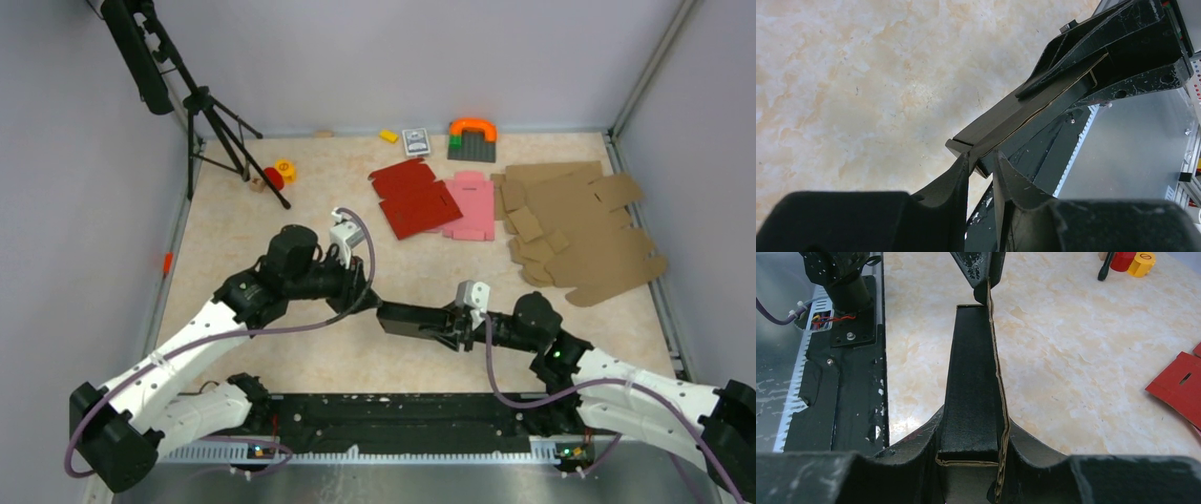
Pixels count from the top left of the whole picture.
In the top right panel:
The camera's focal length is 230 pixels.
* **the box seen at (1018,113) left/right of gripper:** Right
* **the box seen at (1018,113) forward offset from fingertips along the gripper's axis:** 4 cm
